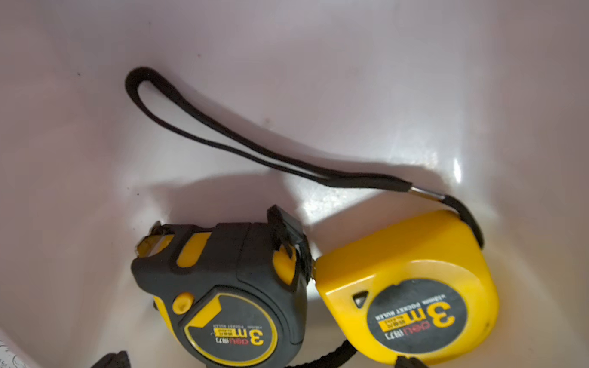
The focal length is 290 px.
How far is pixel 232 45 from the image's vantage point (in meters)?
0.10

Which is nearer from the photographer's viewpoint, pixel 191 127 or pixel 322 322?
pixel 191 127

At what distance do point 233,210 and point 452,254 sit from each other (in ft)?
0.28

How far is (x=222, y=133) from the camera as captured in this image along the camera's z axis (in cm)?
11.1

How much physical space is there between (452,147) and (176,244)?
11.0 centimetres

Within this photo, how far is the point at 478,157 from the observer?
0.11m

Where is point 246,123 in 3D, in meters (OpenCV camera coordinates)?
(-0.019, -0.021, 0.111)

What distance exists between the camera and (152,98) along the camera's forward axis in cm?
10.8

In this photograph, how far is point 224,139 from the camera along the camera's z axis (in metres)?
0.11

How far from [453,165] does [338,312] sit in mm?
68

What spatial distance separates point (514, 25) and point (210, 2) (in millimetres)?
92

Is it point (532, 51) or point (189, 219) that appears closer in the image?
point (532, 51)

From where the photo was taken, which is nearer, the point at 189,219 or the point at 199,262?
the point at 199,262

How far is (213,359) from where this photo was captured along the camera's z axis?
116mm

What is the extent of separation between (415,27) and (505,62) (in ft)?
0.10

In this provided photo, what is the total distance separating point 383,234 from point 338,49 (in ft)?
0.22

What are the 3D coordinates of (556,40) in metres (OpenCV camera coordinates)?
(0.076, -0.039, 0.098)

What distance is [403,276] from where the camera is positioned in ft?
0.35

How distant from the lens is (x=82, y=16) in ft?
0.32

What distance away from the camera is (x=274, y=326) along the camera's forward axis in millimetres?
107

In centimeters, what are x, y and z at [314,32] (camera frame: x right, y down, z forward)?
(0.6, -4.5, 9.7)
